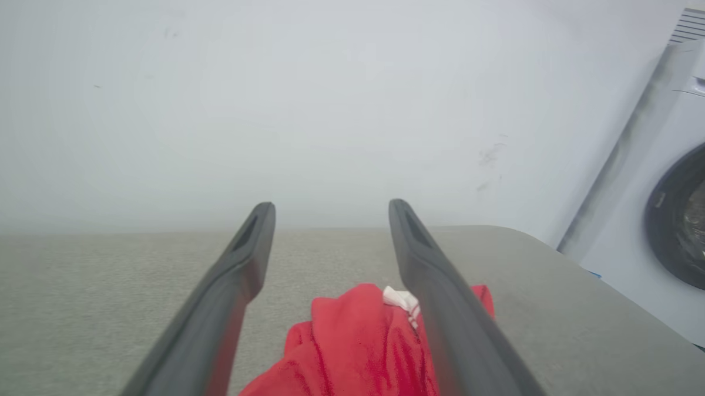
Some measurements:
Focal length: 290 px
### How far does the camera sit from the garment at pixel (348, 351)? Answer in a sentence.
It's roughly 20.8 cm from the lens.

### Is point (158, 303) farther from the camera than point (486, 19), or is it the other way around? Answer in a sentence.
That's point (486, 19).

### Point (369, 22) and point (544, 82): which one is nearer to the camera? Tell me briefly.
Point (369, 22).

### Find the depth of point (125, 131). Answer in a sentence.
It's about 44.6 cm away.

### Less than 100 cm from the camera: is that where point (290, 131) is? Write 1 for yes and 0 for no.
1

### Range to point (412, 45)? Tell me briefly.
Approximately 55.8 cm.

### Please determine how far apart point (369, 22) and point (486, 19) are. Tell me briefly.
Just about 27.2 cm.

